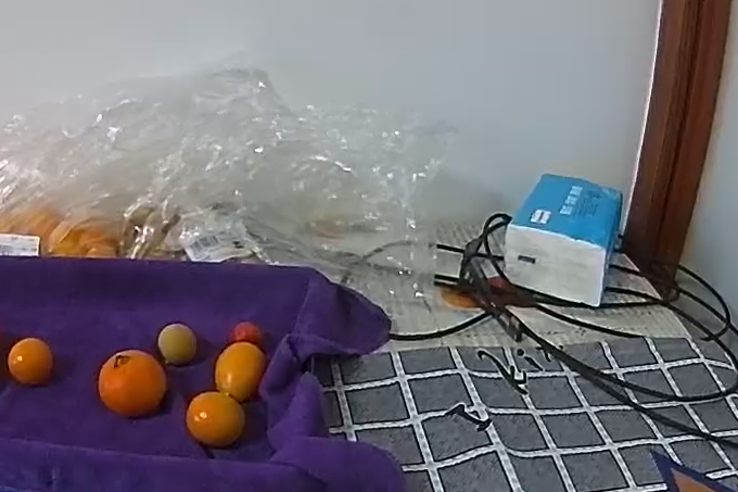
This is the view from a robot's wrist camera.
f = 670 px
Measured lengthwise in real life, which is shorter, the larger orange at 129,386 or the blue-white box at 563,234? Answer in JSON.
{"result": "larger orange"}
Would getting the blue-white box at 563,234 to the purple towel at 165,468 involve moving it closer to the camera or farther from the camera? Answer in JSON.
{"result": "closer"}
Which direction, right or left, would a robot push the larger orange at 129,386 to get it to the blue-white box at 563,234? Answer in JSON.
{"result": "right"}
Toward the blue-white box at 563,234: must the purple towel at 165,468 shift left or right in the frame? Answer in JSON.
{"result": "right"}
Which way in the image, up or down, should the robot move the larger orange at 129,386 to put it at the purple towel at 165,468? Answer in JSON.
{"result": "down"}
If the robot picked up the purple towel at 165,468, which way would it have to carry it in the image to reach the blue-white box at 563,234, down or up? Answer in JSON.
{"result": "up"}
